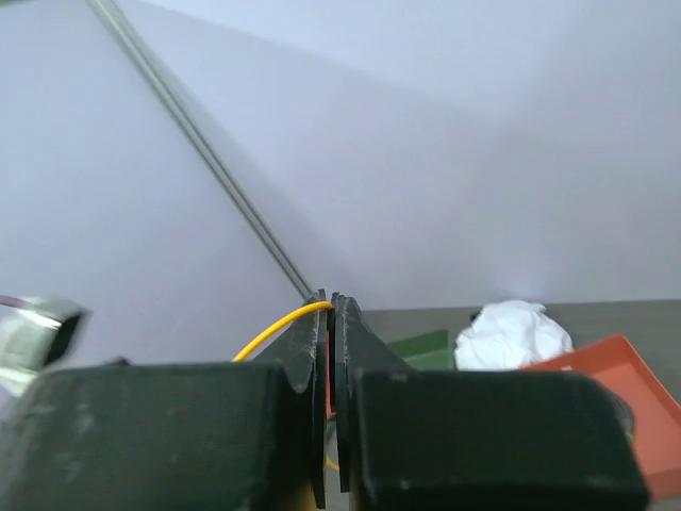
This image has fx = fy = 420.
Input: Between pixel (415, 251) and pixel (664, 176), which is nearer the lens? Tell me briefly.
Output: Pixel (664, 176), it seems.
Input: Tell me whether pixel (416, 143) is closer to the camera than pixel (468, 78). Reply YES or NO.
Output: NO
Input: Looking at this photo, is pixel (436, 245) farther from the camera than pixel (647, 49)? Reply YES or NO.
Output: YES
